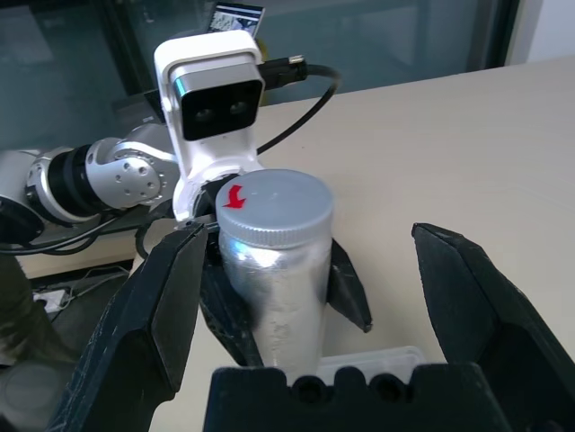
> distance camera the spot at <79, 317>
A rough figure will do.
121 cm.
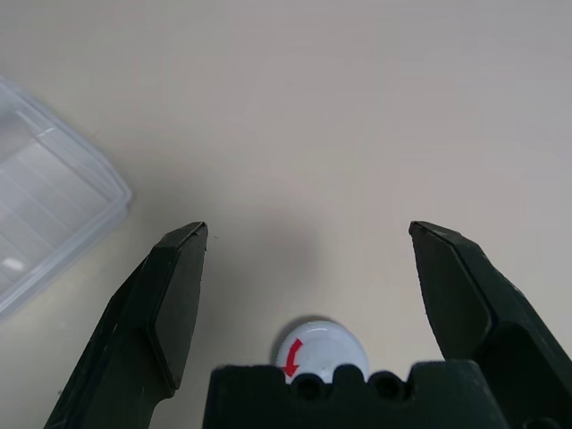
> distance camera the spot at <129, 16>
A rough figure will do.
30 cm.
